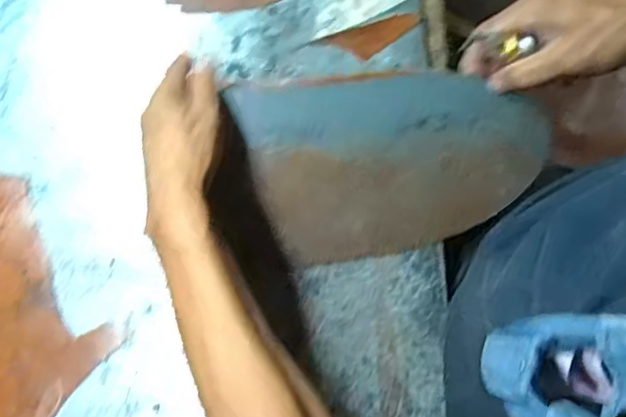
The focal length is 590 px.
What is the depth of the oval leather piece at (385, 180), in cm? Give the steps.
Opposite edges: (251, 176), (550, 151)
Real size ≈ 24.9 cm
Size in the image = √((550 − 251)² + (176 − 151)²) = 300 px
Distance = focal length × real size / size in the image = 590 × 24.9 / 300 = 49.0 cm
